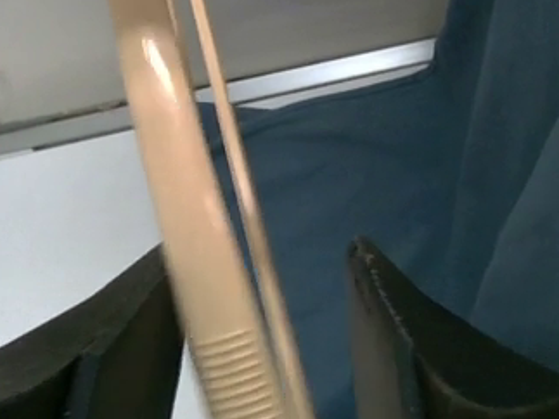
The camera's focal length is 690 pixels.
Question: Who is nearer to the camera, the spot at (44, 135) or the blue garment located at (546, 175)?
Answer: The blue garment located at (546, 175).

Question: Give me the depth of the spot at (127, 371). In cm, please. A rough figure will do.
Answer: 9 cm.

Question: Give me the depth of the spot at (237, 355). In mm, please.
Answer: 111 mm.

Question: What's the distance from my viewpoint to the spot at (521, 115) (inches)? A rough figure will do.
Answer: 14 in.

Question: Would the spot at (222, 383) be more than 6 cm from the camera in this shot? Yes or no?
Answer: Yes.

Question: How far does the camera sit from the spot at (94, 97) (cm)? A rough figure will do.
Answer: 63 cm.

